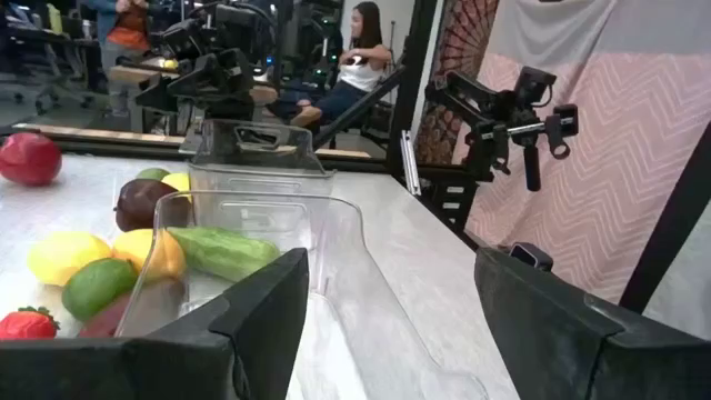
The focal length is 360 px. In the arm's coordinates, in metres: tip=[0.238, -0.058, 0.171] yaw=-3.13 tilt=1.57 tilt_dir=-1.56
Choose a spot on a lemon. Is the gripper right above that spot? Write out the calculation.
Lemon: at (60, 255)
Going straight down, the gripper lands: below the image
Error right in the image ≈ -0.244 m
Error up in the image ≈ 0.173 m
Image right, in the arm's axes = (cos(yaw), sin(yaw)) = (cos(-3.13), sin(-3.13)) = (-1.000, -0.012)
Image up, in the arm's axes = (-sin(yaw), cos(yaw)) = (0.012, -1.000)
Move = error right × image right + error up × image up = -0.244 × (-1.000, -0.012) + 0.173 × (0.012, -1.000) = (0.246, -0.170) m
New position = tip + move = (0.238, -0.058) + (0.246, -0.170) = (0.484, -0.228) m
Distance to move = √(0.246² + (-0.170)²) = 0.299 m
Lined up (within 0.02 m)? 0.299 ≥ 0.02, so no
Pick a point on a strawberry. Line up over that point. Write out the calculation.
Strawberry: at (26, 323)
Going straight down, the gripper lands: below the image
Error right in the image ≈ -0.212 m
Error up in the image ≈ 0.101 m
Image right, in the arm's axes = (cos(yaw), sin(yaw)) = (cos(-3.13), sin(-3.13)) = (-1.000, -0.012)
Image up, in the arm's axes = (-sin(yaw), cos(yaw)) = (0.012, -1.000)
Move = error right × image right + error up × image up = -0.212 × (-1.000, -0.012) + 0.101 × (0.012, -1.000) = (0.213, -0.098) m
New position = tip + move = (0.238, -0.058) + (0.213, -0.098) = (0.451, -0.156) m
Distance to move = √(0.213² + (-0.098)²) = 0.234 m
Lined up to begin with (within 0.02 m)? 0.234 ≥ 0.02, so no
